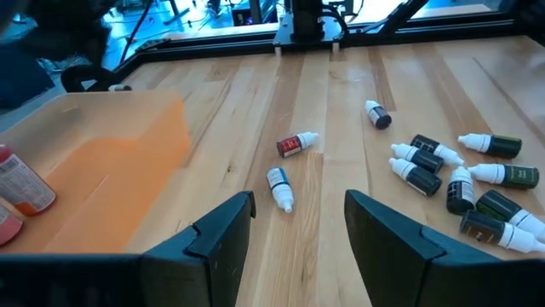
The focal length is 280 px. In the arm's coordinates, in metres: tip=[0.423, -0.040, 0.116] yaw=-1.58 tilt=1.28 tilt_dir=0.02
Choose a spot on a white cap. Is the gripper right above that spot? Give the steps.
White cap: at (489, 173)
Going straight down, the gripper lands: below the image
Gap right in the image ~ 0.167 m
Gap up in the image ~ 0.103 m
Image right, in the arm's axes = (cos(yaw), sin(yaw)) = (cos(-1.58), sin(-1.58)) = (-0.009, -1.000)
Image up, in the arm's axes = (-sin(yaw), cos(yaw)) = (1.000, -0.009)
Move = gap right * image right + gap up * image up = 0.167 * (-0.009, -1.000) + 0.103 * (1.000, -0.009) = (0.101, -0.168) m
Goal = tip + move = (0.423, -0.040) + (0.101, -0.168) = (0.524, -0.208) m
Length of the move = sqrt(0.101**2 + (-0.168)**2) = 0.196 m
Lined up (within 0.02 m)? 0.196 >= 0.02, so no
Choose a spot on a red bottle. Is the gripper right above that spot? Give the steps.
Red bottle: at (25, 191)
Going straight down, the gripper lands: below the image
Gap right in the image ~ -0.272 m
Gap up in the image ~ 0.123 m
Image right, in the arm's axes = (cos(yaw), sin(yaw)) = (cos(-1.58), sin(-1.58)) = (-0.009, -1.000)
Image up, in the arm's axes = (-sin(yaw), cos(yaw)) = (1.000, -0.009)
Move = gap right * image right + gap up * image up = -0.272 * (-0.009, -1.000) + 0.123 * (1.000, -0.009) = (0.125, 0.271) m
Goal = tip + move = (0.423, -0.040) + (0.125, 0.271) = (0.548, 0.231) m
Length of the move = sqrt(0.125**2 + 0.271**2) = 0.298 m
Lined up (within 0.02 m)? 0.298 >= 0.02, so no
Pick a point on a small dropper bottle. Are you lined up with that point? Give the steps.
Small dropper bottle: at (492, 231)
Going straight down, the gripper lands: below the image
Gap right in the image ~ 0.137 m
Gap up in the image ~ 0.047 m
Image right, in the arm's axes = (cos(yaw), sin(yaw)) = (cos(-1.58), sin(-1.58)) = (-0.009, -1.000)
Image up, in the arm's axes = (-sin(yaw), cos(yaw)) = (1.000, -0.009)
Move = gap right * image right + gap up * image up = 0.137 * (-0.009, -1.000) + 0.047 * (1.000, -0.009) = (0.046, -0.137) m
Goal = tip + move = (0.423, -0.040) + (0.046, -0.137) = (0.469, -0.177) m
Length of the move = sqrt(0.046**2 + (-0.137)**2) = 0.145 m
Lined up (within 0.02 m)? 0.145 >= 0.02, so no
